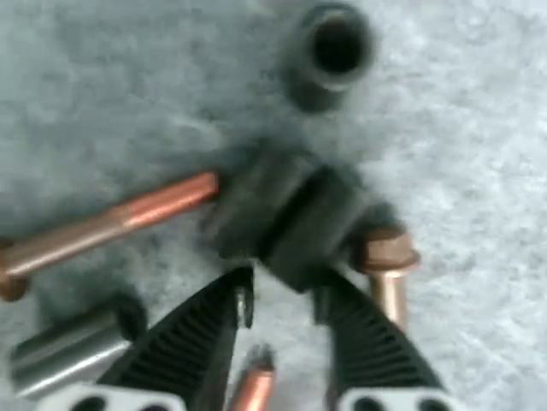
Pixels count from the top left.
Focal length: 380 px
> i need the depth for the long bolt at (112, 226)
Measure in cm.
approximately 11cm
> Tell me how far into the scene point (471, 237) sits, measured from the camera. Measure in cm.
approximately 12cm
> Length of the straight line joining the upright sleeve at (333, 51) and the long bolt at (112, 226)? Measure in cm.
approximately 8cm
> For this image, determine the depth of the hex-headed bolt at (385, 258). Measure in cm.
approximately 11cm
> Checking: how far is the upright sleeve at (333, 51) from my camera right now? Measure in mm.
approximately 109mm
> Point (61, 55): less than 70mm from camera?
no
